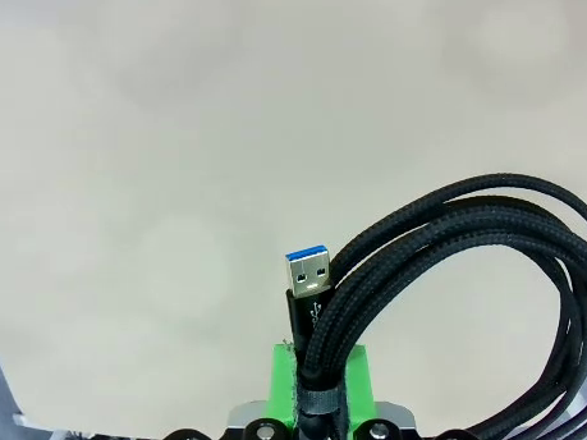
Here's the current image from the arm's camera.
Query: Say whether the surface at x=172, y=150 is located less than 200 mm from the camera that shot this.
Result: no
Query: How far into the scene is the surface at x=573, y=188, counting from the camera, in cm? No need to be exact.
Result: The camera is 33 cm from the surface at x=573, y=188.
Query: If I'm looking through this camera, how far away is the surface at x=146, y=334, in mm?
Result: 388 mm.
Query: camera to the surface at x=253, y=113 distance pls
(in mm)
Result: Its depth is about 321 mm.
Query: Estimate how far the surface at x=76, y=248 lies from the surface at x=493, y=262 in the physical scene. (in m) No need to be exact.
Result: About 0.35 m apart.
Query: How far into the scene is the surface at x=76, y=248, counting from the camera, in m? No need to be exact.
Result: Around 0.36 m.
